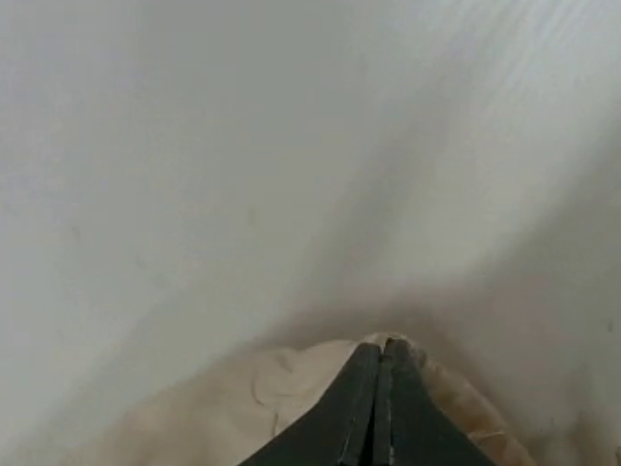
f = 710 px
<question>How far back from the lens is the spot at pixel (134, 34)?
Options: 21 inches | 10 inches</question>
<answer>10 inches</answer>
<question>how far apart the spot at pixel (420, 218) and the spot at pixel (605, 409)
Options: 1 inch | 3 inches | 2 inches | 5 inches</question>
<answer>3 inches</answer>
<question>Need to know if the spot at pixel (405, 450) is further from the camera than the spot at pixel (341, 124).
Options: Yes | No</question>
<answer>No</answer>
<question>Give me the depth of the spot at pixel (420, 218).
Options: 15 inches | 8 inches</question>
<answer>8 inches</answer>
